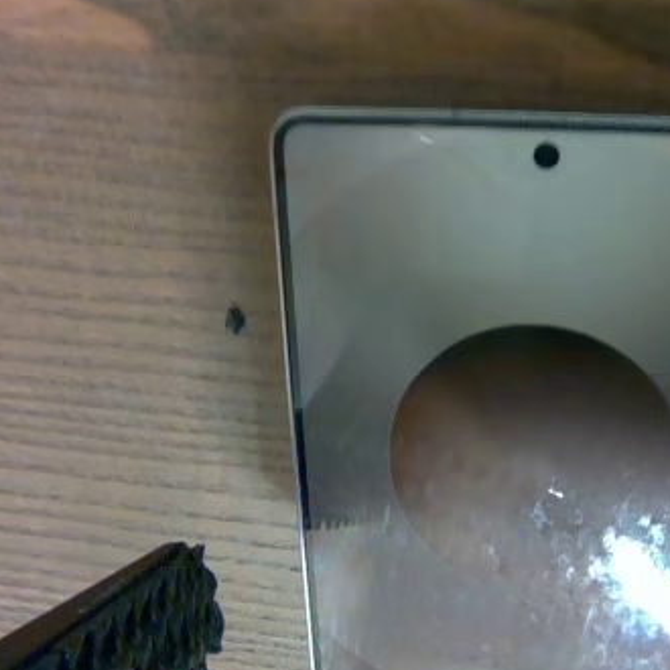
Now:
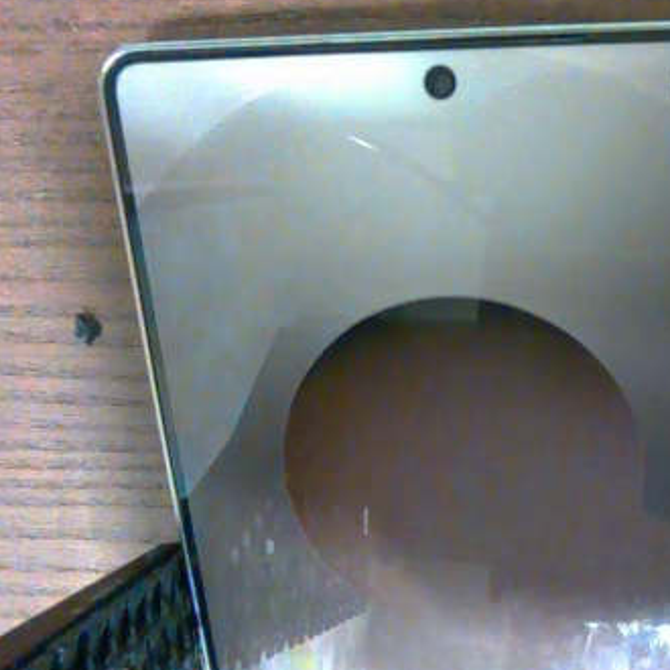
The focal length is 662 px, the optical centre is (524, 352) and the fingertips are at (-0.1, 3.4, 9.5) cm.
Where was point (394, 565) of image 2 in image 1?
[471, 535]
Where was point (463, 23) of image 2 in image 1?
[568, 105]
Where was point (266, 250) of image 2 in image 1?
[395, 273]
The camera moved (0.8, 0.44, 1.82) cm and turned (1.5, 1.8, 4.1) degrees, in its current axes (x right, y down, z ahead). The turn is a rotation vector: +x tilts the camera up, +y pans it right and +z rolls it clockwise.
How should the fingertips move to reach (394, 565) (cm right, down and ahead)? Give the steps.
In image 1: (471, 535)
Lens distortion: small
Without the rotation = (471, 535) rotated by (-1.5, -1.8, -4.1) degrees = (464, 558)
Shift in x = 464 - 394 = 70 px
Pixels from centre = 464 - 524 = -60 px
Depth = (focal length × move right - pixels from centre × move ahead) / shift = (662 × 0.8 - (-60) × 1.82) / 70 = (529.6 - (-109.2)) / 70 = 638.8 / 70 = 9.1 cm
Right of the camera = (x - centre x) × depth / focal length = (394 - 524) × 9.1 / 662 = -1.8 cm
Down from the camera = (y - centre y) × depth / focal length = (565 - 352) × 9.1 / 662 = 2.9 cm
Offset = (right, down, depth) - fingertips = (-1.8, 2.9, 9.1) - (-0.1, 3.4, 9.5) = (-1.7, -0.5, -0.4) cm
Between the fingers? yes
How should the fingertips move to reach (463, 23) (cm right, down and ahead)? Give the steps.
In image 1: (568, 105)
Lens distortion: small
Without the rotation = (568, 105) rotated by (-1.5, -1.8, -4.1) degrees = (530, 123)
Shift in y = 123 - 23 = 100 px
Pixels from centre = 123 - 352 = -229 px
Depth = (focal length × move down - pixels from centre × move ahead) / shift = (662 × 0.44 - (-229) × 1.82) / 100 = (291.28 - (-416.78)) / 100 = 708.06 / 100 = 7.1 cm
Right of the camera = (x - centre x) × depth / focal length = (463 - 524) × 7.1 / 662 = -0.7 cm
Down from the camera = (y - centre y) × depth / focal length = (23 - 352) × 7.1 / 662 = -3.5 cm
Offset = (right, down, depth) - fingertips = (-0.7, -3.5, 7.1) - (-0.1, 3.4, 9.5) = (-0.6, -6.9, -2.4) cm
Between the fingers? no
